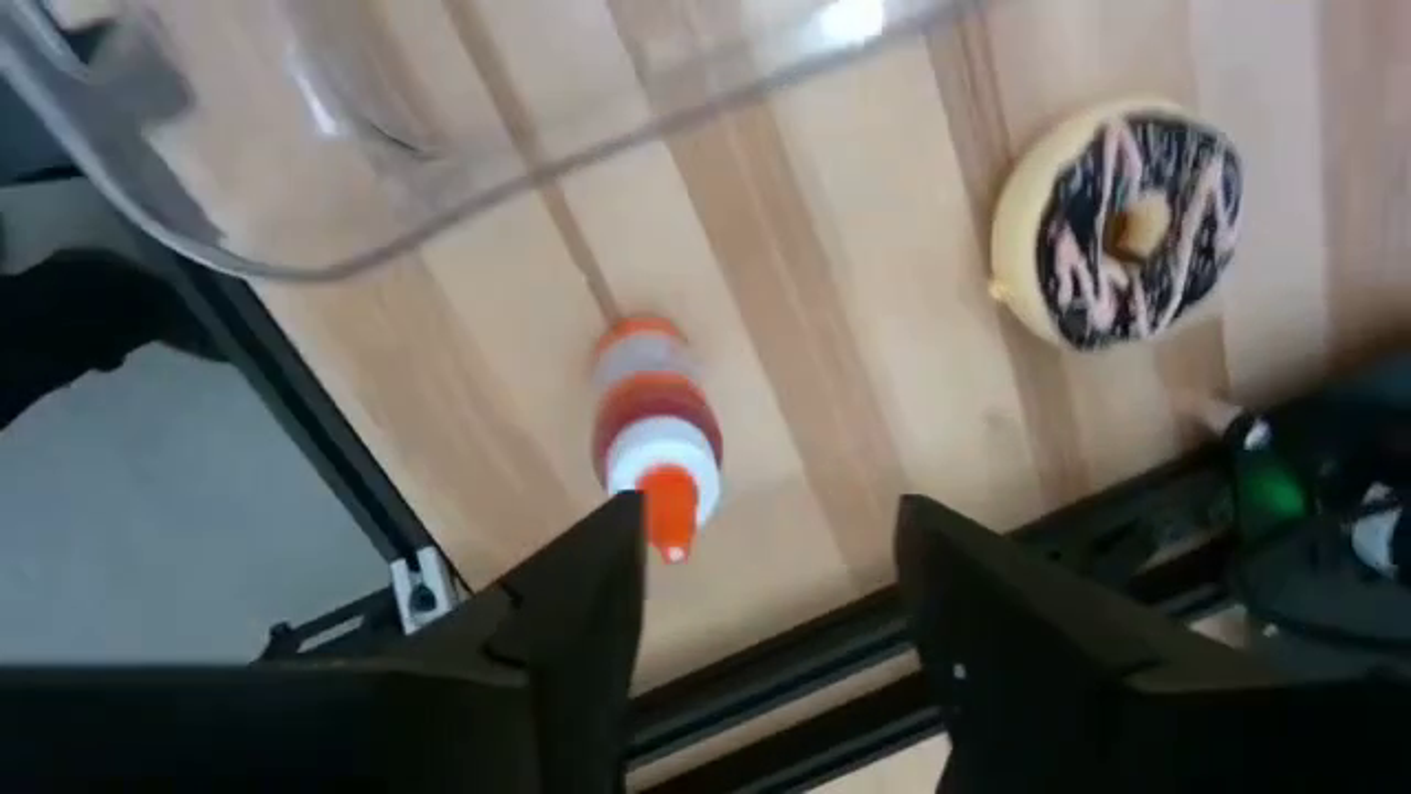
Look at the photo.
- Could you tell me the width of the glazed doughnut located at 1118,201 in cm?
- 8.1 centimeters.
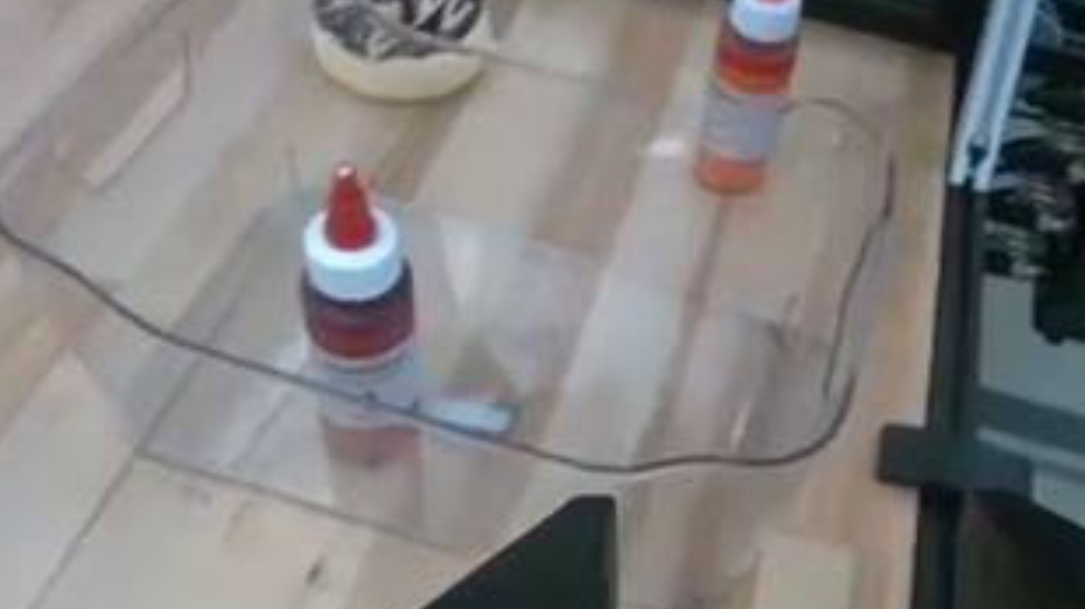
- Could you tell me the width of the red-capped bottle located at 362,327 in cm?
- 3.3 centimeters.
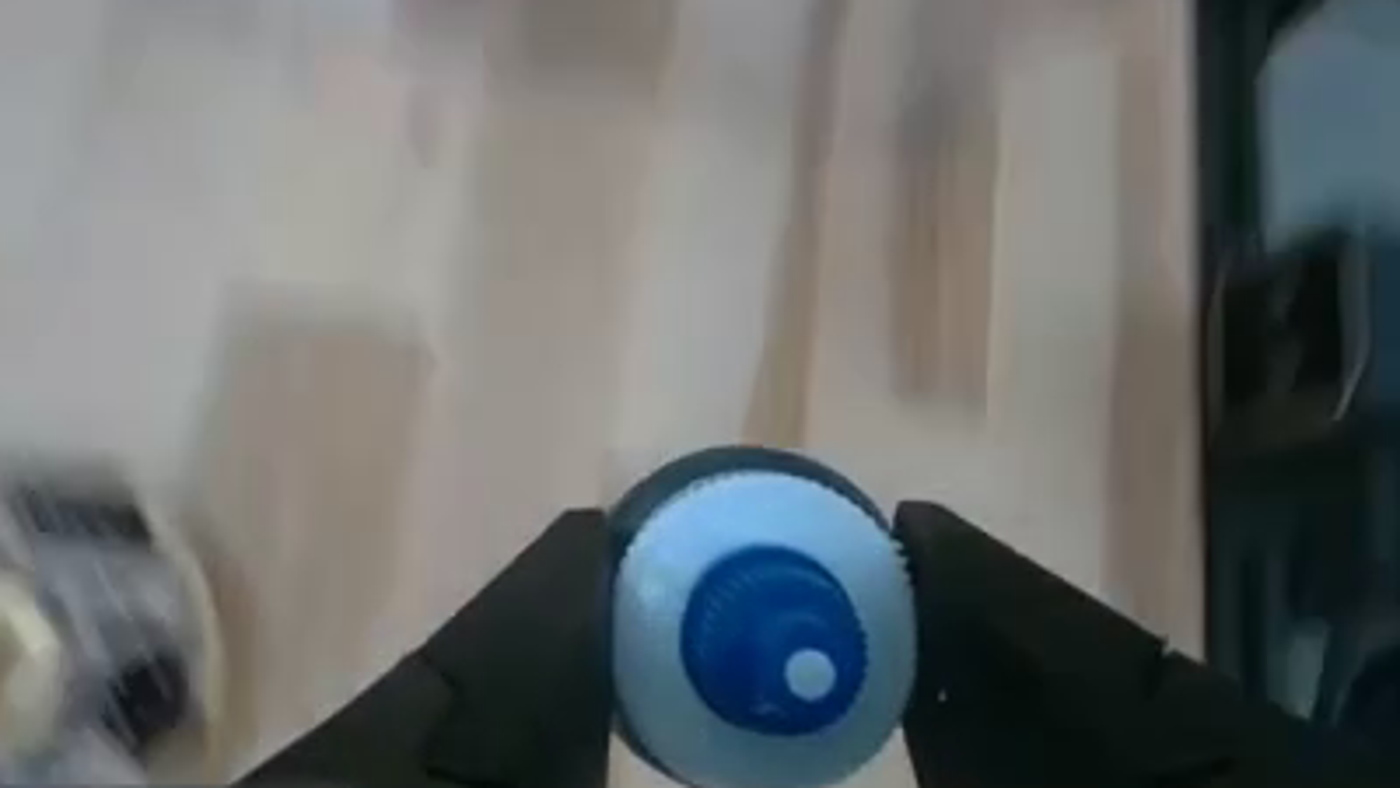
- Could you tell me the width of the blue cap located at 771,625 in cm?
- 1.4 centimeters.
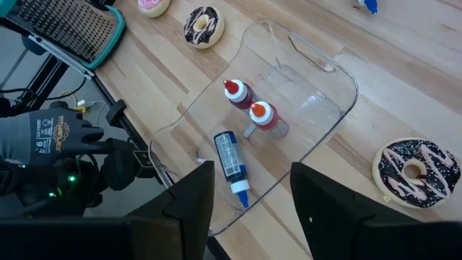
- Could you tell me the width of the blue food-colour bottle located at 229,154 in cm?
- 3.3 centimeters.
